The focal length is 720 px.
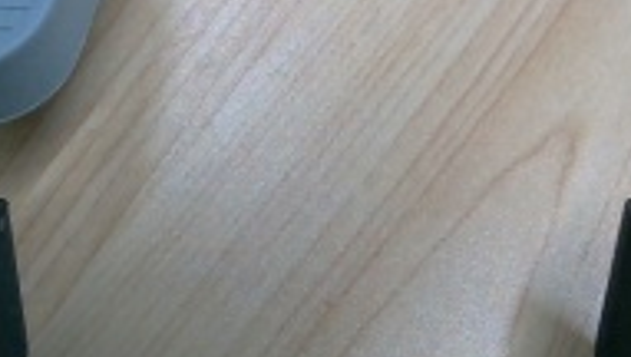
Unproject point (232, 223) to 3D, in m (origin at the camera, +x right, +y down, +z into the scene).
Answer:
(-0.013, 0.007, 0.110)

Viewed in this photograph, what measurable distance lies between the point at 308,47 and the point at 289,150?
2.1 cm

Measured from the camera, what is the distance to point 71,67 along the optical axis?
0.094 m

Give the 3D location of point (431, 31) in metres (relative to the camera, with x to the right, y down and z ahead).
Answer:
(0.020, -0.025, 0.132)

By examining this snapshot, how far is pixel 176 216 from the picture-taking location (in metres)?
0.109

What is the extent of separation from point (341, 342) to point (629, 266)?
0.039 meters

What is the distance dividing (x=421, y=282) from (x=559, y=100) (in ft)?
0.139

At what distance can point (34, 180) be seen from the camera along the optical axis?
0.111m

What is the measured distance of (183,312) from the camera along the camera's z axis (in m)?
0.102

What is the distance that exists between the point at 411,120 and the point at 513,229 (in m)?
0.025

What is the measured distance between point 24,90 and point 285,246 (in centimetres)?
4.3

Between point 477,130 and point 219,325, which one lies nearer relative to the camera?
point 219,325

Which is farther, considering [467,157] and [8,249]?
[467,157]

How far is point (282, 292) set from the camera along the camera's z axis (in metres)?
0.105

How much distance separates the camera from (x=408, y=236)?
0.111 m

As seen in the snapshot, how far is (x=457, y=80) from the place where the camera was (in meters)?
0.126

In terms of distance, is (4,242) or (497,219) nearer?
(4,242)

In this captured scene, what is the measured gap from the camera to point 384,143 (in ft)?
0.390

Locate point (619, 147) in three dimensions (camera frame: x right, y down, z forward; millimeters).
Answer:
(49, -5, 122)

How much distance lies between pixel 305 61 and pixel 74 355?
62 mm

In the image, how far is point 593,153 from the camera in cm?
12.1
